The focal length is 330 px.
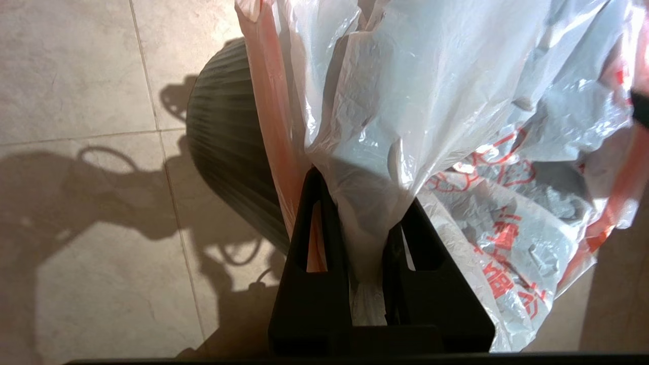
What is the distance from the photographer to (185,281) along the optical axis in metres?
0.51

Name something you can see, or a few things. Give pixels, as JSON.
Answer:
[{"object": "bin", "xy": [228, 152]}]

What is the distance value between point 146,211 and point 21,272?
0.19 meters

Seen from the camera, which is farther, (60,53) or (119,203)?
(119,203)

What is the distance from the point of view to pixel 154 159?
1.470ft

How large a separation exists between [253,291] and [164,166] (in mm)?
239

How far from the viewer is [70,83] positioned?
0.40m

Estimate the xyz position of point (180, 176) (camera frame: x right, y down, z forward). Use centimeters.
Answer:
(-20.2, -1.9, 46.2)

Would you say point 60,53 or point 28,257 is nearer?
point 60,53

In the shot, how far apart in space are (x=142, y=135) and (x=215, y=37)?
0.16 m

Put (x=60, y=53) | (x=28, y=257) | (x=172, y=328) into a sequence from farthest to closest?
(x=172, y=328) > (x=28, y=257) > (x=60, y=53)

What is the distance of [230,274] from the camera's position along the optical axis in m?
0.52

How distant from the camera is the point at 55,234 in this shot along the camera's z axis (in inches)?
17.62

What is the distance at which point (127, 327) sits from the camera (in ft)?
1.67

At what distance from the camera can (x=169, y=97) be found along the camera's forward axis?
43.1 cm

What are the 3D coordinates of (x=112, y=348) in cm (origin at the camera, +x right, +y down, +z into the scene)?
(-33.2, 24.9, 51.3)

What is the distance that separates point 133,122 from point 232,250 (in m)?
0.23

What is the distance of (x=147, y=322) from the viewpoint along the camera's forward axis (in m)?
0.51
